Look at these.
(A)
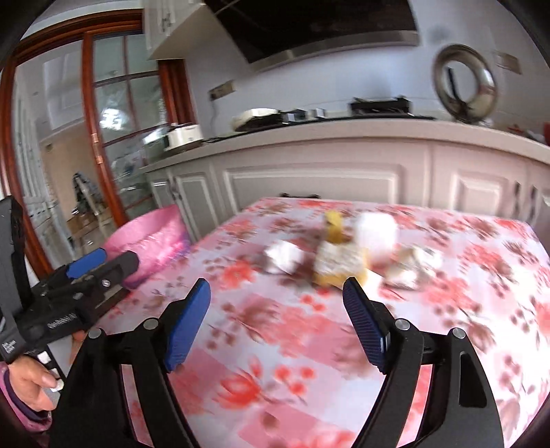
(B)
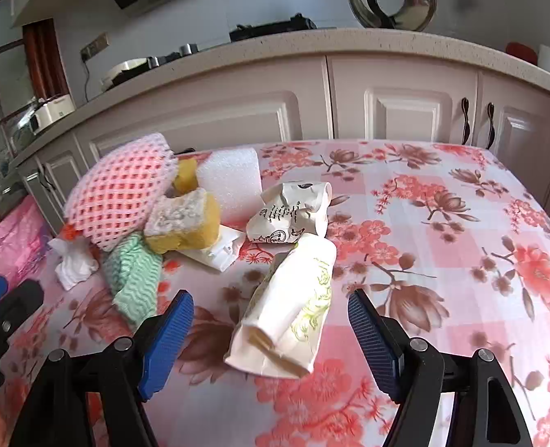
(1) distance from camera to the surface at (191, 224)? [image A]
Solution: approximately 113.3 cm
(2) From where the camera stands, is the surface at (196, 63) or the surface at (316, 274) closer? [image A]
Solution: the surface at (316, 274)
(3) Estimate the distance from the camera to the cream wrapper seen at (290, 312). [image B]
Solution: approximately 13.1 cm
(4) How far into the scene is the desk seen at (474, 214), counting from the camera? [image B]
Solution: approximately 22.1 cm
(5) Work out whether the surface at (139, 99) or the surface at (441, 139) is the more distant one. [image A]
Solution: the surface at (139, 99)
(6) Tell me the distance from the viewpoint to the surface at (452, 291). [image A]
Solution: approximately 20.4 cm
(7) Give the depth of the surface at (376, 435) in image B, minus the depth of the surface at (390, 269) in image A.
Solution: -14.7 cm
